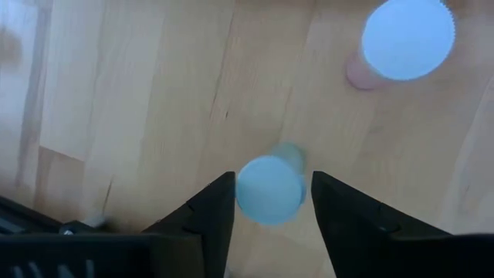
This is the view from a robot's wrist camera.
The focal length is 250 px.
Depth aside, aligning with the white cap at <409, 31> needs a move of 4 cm right and 6 cm up.
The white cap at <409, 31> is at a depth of 8 cm.
